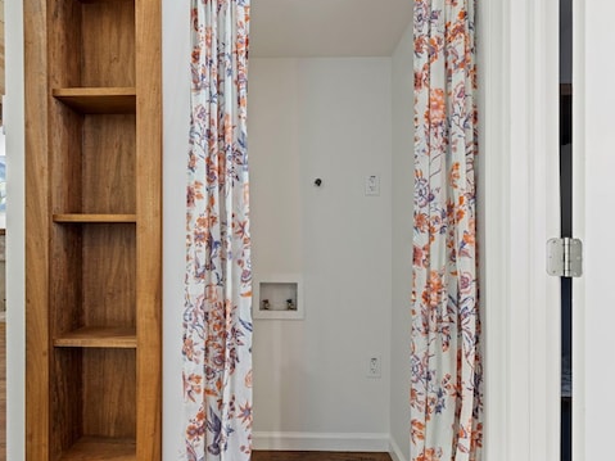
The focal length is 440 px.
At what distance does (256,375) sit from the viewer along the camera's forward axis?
8.74ft

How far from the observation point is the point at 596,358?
3.76 ft

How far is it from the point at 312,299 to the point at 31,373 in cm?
167

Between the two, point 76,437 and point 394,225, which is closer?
point 76,437

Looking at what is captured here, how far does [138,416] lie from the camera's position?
1.37 m

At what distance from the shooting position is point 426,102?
1539 millimetres

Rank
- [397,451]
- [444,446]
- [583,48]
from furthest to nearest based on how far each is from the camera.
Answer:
1. [397,451]
2. [444,446]
3. [583,48]

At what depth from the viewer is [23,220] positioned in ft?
4.69

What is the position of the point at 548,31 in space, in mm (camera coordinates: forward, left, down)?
(1336, -695, -575)

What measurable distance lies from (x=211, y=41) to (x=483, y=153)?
966 mm

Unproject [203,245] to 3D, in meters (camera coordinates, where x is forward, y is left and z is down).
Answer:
(1.40, 0.34, 0.05)

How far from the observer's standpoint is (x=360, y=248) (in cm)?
274

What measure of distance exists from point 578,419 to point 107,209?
160cm

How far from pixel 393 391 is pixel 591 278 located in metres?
1.69

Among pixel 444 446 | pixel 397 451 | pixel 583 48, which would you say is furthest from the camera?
pixel 397 451

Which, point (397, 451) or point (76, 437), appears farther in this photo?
point (397, 451)

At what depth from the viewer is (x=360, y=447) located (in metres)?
2.66

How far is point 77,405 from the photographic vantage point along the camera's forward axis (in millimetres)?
1490

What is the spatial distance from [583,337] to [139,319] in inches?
50.4

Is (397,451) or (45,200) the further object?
(397,451)

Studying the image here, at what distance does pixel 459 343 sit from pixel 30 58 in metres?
1.68

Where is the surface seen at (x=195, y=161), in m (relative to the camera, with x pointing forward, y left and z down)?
(1.41, 0.37, -0.23)

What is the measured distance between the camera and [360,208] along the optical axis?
275 centimetres
